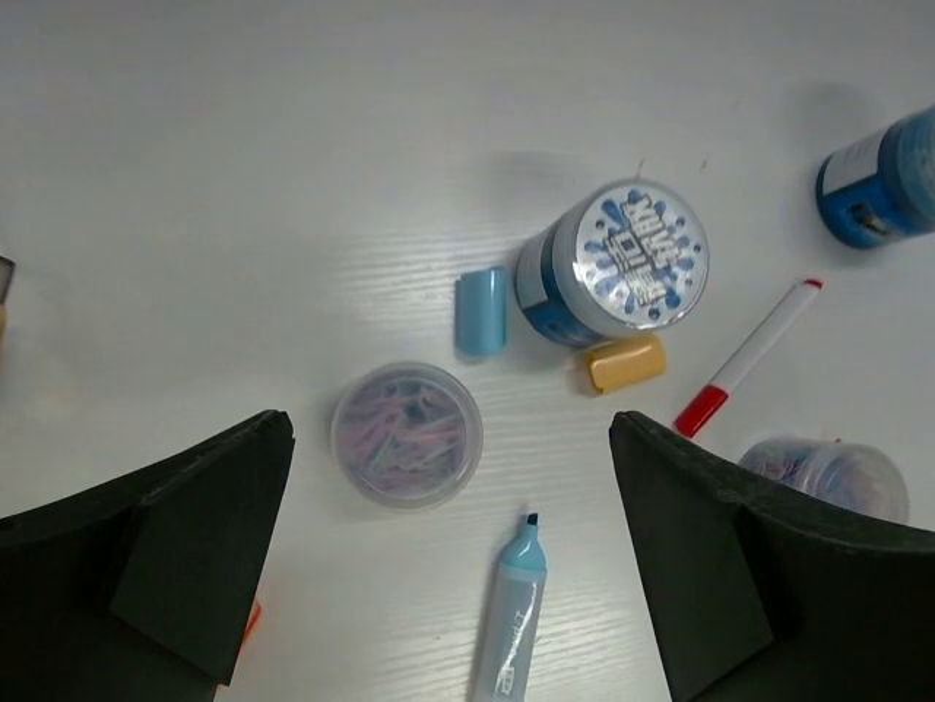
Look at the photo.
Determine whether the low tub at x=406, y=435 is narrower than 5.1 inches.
Yep.
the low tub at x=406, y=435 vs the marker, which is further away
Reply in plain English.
Checking the low tub at x=406, y=435 against the marker, the farther from the camera turns out to be the marker.
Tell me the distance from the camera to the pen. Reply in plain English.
The distance from the camera to the pen is 12.4 inches.
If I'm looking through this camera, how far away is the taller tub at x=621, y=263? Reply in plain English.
The camera is separated from the taller tub at x=621, y=263 by 9.0 inches.
